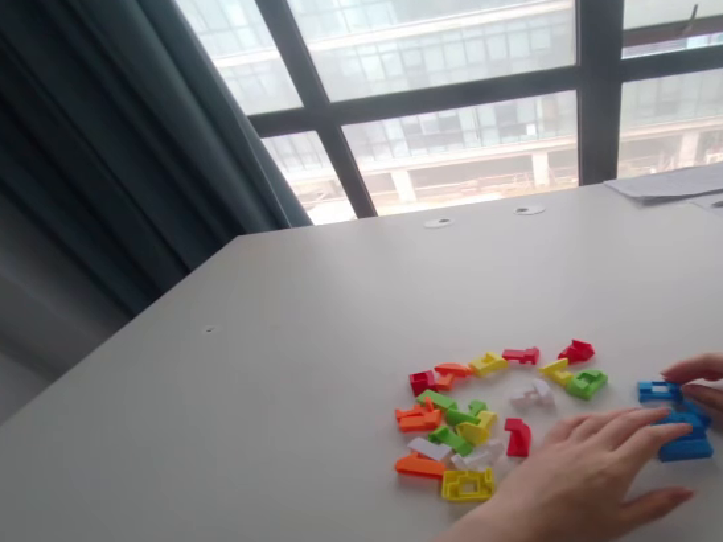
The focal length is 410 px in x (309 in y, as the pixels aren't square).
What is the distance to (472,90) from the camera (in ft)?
4.266

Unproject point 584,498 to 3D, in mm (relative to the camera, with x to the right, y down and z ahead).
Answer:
(127, 178, 194)

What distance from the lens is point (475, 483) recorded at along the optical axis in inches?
10.50

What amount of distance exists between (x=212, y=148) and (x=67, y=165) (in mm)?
347

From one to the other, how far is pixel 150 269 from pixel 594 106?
4.692 ft

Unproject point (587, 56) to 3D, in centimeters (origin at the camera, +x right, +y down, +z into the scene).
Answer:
(61.8, -77.3, 115.3)

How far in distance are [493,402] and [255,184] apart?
44.79 inches

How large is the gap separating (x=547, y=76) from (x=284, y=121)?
766 mm

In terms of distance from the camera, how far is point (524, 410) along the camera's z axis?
1.070 ft

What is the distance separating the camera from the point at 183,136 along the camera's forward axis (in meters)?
1.275

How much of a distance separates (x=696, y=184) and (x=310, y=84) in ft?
3.530

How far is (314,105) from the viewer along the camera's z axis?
1377 mm

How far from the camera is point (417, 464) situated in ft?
0.969

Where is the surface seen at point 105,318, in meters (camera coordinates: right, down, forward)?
(-0.704, 0.205, 1.443)

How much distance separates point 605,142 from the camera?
122.0cm

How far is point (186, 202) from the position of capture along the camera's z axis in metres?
1.380

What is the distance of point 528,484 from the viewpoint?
22.0 cm
